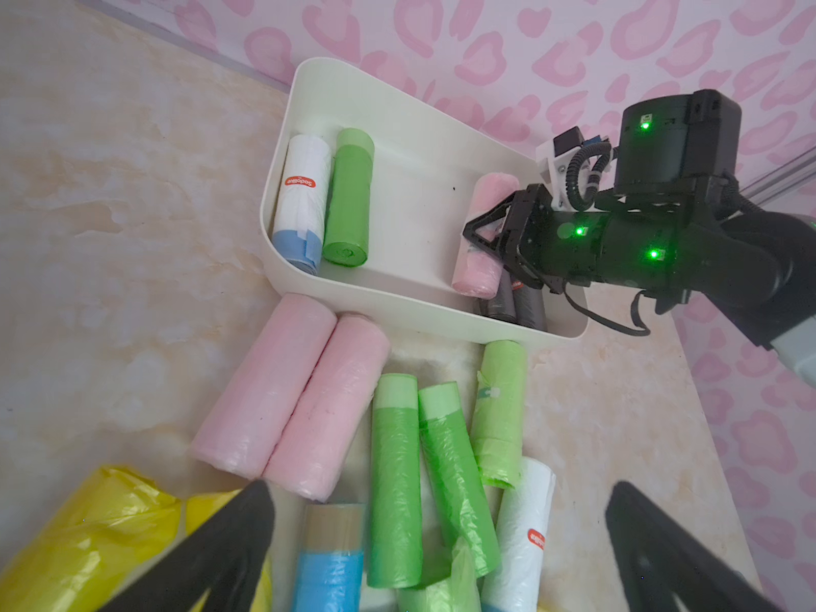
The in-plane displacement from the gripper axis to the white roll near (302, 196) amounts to 12.5 centimeters left and 3.0 centimeters up.
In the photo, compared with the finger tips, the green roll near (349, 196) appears higher.
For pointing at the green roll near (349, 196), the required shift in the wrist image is up.
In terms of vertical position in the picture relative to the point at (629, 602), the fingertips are further up.
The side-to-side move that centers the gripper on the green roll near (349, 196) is 9.0 centimeters left.
